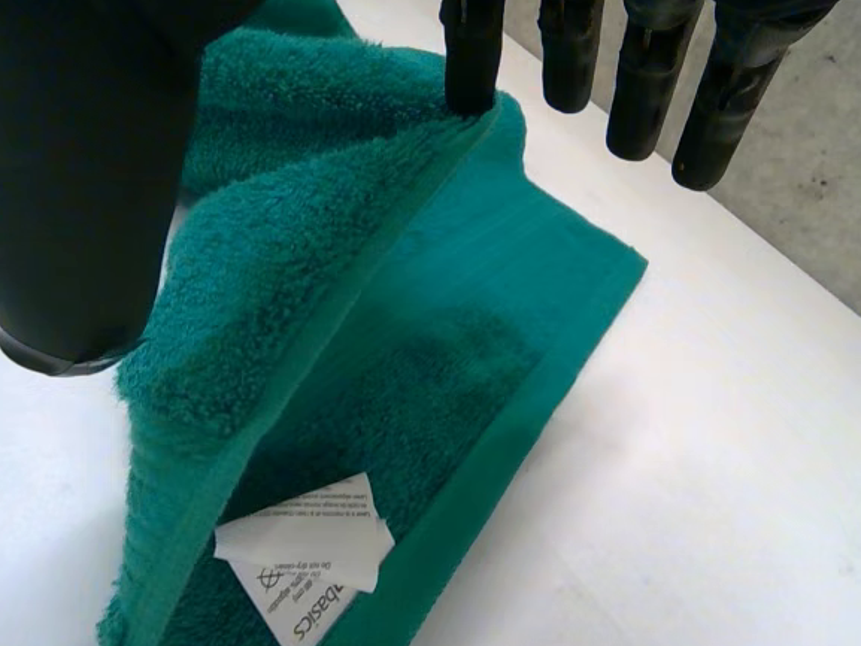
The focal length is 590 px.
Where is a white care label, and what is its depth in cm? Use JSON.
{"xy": [302, 555], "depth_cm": 16.9}
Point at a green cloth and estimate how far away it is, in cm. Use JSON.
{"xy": [382, 306], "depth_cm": 26.3}
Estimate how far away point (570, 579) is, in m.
0.206
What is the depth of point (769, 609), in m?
0.238
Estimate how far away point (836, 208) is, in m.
0.588
